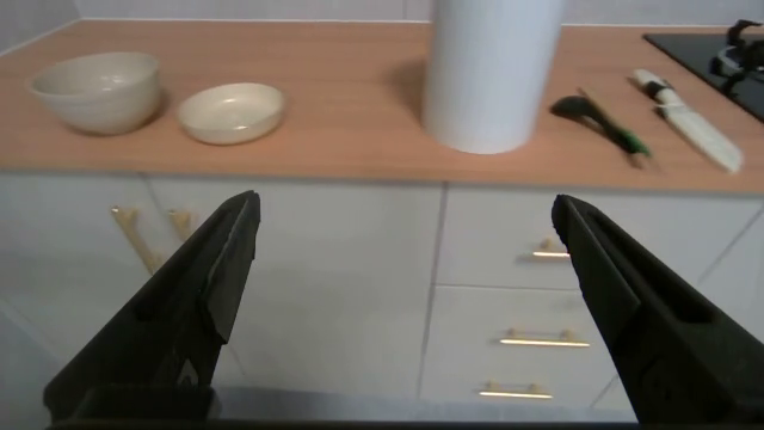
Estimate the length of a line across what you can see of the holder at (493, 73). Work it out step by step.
Real size ≈ 13.1 cm
Opposite edges: (426, 67), (546, 79)
Apparent size = √((546 − 426)² + (79 − 67)²) = 121 px
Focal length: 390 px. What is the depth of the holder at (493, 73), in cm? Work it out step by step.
Distance = focal length × real size / apparent size = 390 × 13.1 / 121 = 42.2 cm
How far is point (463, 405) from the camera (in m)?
0.990
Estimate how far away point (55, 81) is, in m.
0.483
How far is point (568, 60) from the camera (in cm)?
67.8
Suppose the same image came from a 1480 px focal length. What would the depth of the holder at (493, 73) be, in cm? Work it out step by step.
Distance = focal length × real size / apparent size = 1480 × 13.1 / 121 = 160.2 cm
